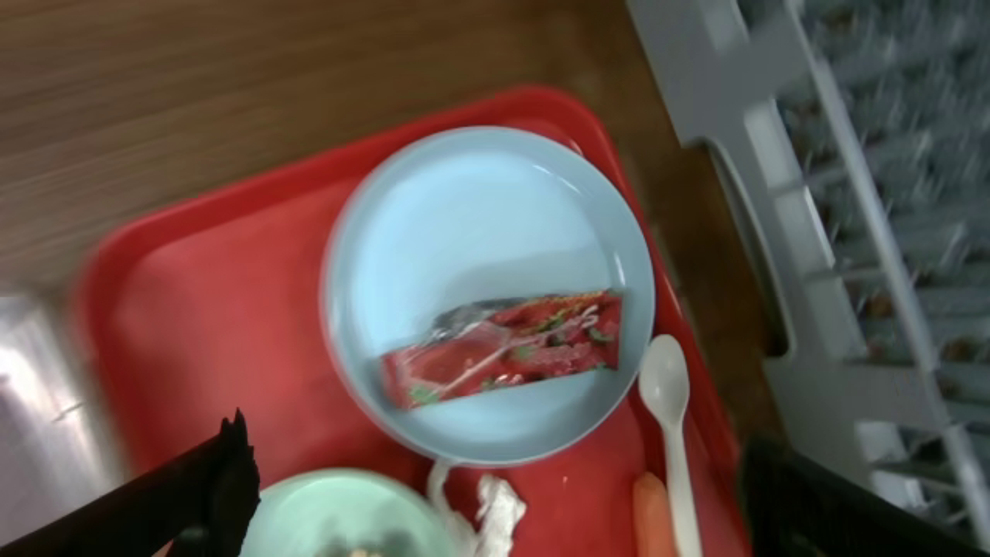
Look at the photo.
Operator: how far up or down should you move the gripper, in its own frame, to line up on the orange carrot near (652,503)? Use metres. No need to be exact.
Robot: Down by 0.17 metres.
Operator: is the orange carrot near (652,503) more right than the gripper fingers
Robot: Yep.
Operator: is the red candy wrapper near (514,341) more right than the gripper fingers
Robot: Yep.
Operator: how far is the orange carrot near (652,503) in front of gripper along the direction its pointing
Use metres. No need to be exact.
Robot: 0.13 metres.
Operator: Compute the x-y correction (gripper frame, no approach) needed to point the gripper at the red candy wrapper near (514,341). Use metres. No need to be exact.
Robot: Right by 0.01 metres, then down by 0.09 metres.
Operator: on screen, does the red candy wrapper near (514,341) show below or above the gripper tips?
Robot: Above.
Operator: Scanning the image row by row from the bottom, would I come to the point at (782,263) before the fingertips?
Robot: Nope.
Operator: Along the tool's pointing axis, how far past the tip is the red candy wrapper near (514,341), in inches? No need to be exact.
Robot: 7 inches.
